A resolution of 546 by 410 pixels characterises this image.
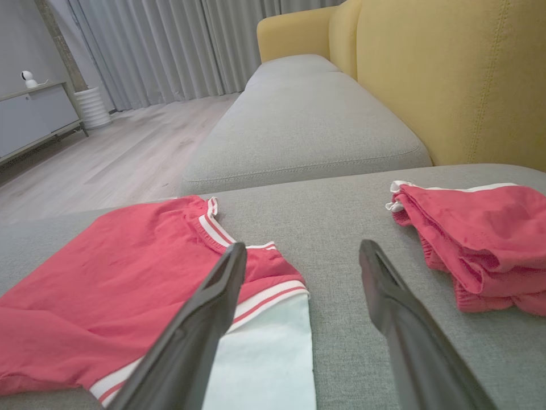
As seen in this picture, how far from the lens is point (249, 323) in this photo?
0.205 meters

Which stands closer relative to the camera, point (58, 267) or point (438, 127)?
point (58, 267)

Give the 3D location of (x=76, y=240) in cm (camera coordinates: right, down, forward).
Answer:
(-21.6, 3.9, 32.1)

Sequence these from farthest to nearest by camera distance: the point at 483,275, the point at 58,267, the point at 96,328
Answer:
the point at 58,267 → the point at 96,328 → the point at 483,275

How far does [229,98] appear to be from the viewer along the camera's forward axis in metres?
3.329

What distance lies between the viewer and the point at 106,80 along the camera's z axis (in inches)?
145.58

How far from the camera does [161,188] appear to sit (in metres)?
1.466

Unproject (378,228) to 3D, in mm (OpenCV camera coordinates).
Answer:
(109, 24, 279)

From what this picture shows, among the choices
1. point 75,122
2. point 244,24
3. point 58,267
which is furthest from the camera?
point 244,24

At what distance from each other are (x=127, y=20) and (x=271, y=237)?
4043mm

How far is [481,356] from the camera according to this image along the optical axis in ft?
0.518

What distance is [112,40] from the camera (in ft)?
11.400

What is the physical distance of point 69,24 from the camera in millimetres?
3201

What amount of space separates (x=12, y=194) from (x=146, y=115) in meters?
1.724

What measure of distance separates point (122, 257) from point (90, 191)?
154.3 cm

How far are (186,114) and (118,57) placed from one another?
4.716ft

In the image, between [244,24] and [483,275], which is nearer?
[483,275]

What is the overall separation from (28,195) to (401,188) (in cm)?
215.6

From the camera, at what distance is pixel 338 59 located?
1.800 meters

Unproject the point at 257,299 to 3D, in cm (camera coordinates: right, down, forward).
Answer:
(-1.1, 7.2, 21.1)

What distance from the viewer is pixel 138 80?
3.672 meters

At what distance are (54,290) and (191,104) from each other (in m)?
3.438

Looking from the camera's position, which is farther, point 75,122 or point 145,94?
point 145,94
